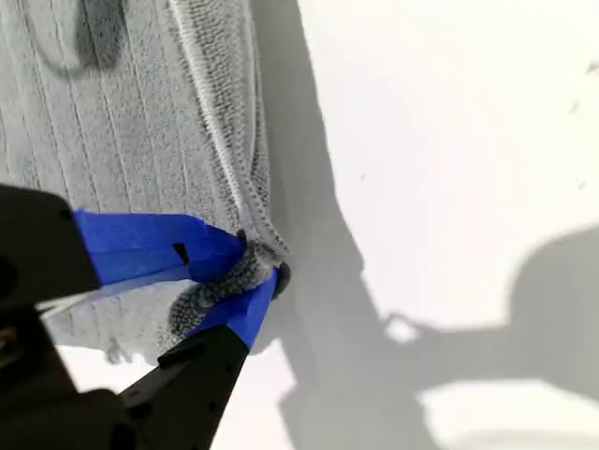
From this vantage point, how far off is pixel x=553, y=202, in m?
Approx. 0.119 metres
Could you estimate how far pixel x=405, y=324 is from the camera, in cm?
Approx. 15.0 centimetres
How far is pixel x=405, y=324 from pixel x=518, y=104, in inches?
Approx. 3.1 inches
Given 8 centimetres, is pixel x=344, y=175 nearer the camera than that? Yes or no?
No
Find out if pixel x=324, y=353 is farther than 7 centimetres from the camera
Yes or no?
Yes
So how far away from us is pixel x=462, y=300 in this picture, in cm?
Approx. 13.8 centimetres
